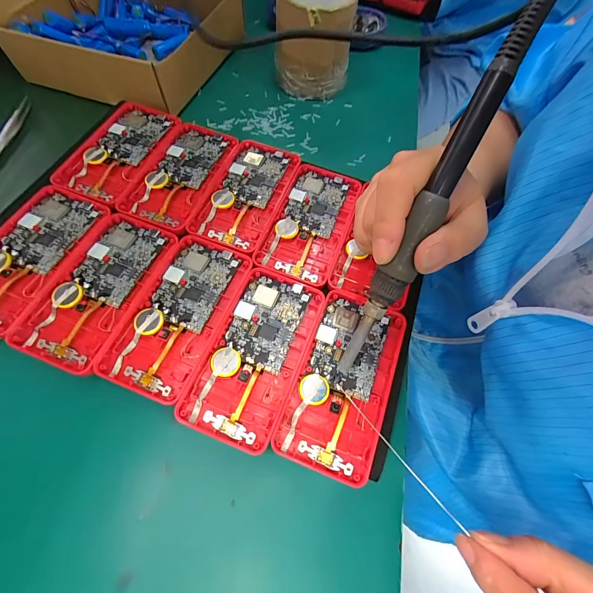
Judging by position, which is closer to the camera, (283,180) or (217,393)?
(217,393)

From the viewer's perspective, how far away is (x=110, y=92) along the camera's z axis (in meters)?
0.336

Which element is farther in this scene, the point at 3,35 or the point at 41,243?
the point at 3,35

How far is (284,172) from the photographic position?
11.85 inches

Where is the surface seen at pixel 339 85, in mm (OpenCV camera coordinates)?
(51, -249, 375)

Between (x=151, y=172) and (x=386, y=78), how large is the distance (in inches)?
11.90

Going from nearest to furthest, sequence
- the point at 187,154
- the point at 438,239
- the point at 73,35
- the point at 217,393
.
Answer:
the point at 438,239
the point at 217,393
the point at 187,154
the point at 73,35

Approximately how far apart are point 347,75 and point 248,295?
0.304m

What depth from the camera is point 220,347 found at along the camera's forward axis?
0.219 m

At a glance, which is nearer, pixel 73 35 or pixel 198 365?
pixel 198 365

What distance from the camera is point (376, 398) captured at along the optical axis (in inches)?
8.46

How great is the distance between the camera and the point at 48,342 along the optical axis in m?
0.215

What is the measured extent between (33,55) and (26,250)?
0.766ft

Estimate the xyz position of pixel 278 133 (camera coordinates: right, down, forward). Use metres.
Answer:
(-0.020, -0.181, 0.352)

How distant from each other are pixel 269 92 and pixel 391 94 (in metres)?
0.151

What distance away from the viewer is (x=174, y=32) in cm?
39.4

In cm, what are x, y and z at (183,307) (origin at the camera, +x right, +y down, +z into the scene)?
(-8.2, 0.8, 23.2)

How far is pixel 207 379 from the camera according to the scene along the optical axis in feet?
0.702

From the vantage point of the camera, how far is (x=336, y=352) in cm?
22.6

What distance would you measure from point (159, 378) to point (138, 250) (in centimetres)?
10.5

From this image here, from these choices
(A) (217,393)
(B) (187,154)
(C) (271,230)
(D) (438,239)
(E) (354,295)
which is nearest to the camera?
(D) (438,239)

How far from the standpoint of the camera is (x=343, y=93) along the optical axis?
38.2 cm

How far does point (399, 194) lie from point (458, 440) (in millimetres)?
221
